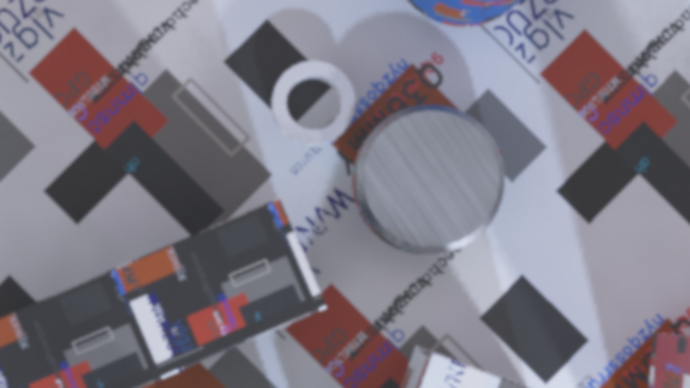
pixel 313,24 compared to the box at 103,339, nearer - The box at 103,339
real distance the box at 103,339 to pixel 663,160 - 36.9 cm
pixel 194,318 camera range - 76.0 cm
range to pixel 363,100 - 93.8 cm
